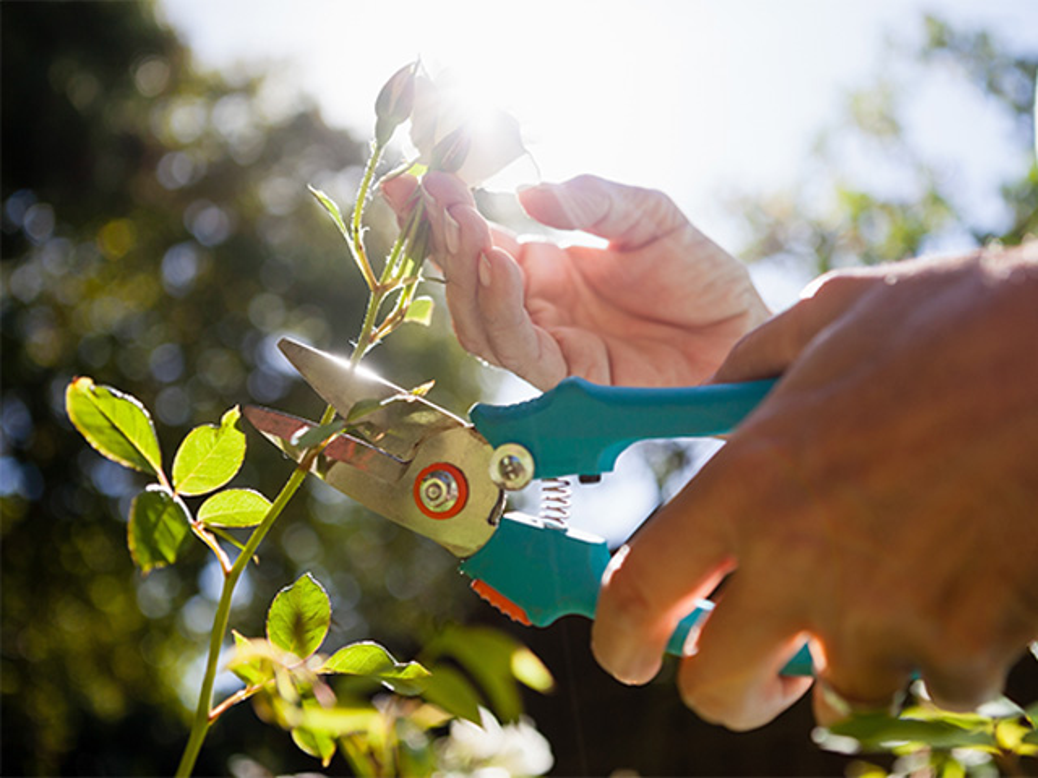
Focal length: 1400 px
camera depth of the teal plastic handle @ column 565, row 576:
439 millimeters
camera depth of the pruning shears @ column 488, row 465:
463 millimeters
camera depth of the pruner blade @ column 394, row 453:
477 millimeters
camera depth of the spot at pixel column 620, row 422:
426 millimeters
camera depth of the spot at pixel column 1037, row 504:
304 millimeters
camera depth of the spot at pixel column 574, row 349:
569 millimeters
